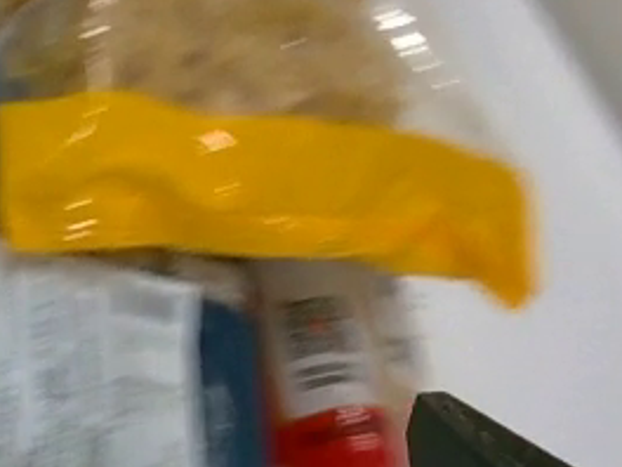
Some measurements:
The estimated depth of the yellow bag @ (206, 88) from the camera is 0.238 m.
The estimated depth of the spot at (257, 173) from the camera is 0.237 m.
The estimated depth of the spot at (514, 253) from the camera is 0.298 m.
